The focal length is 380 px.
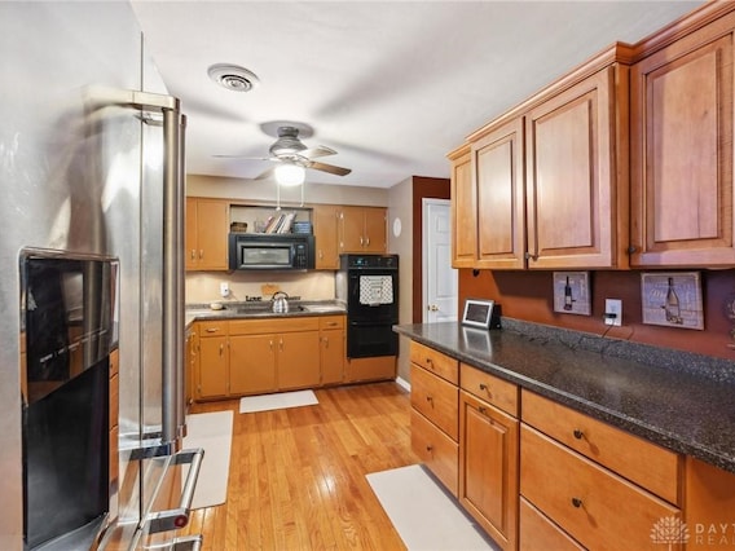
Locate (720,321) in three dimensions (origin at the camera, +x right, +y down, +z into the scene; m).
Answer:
(1.37, 0.18, 1.42)

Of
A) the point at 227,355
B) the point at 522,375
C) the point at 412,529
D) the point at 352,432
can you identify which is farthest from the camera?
the point at 227,355

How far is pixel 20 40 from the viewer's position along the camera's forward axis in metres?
0.39

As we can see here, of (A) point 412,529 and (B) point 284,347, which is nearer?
(A) point 412,529

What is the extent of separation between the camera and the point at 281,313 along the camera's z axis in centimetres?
408

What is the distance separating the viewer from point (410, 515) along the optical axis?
2.08 meters

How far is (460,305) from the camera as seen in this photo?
3157 millimetres

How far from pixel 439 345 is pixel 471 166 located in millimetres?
1178

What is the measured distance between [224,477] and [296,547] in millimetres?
849

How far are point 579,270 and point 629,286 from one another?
0.86 feet

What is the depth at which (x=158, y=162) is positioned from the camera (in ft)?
2.63

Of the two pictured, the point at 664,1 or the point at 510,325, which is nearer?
the point at 664,1

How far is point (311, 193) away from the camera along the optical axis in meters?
4.43

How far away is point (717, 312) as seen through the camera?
142 centimetres

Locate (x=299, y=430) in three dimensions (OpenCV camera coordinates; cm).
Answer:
(-56, 129, 317)

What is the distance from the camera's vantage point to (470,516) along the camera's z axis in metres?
2.07

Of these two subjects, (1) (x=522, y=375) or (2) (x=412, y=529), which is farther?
(2) (x=412, y=529)

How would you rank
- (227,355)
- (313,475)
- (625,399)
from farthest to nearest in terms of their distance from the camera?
1. (227,355)
2. (313,475)
3. (625,399)

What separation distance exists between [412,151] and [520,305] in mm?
1592

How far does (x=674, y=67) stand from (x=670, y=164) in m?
0.34

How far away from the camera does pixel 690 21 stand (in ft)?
4.06

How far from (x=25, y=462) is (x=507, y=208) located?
2.12 meters

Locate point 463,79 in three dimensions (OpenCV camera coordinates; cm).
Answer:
(52, -105, 200)
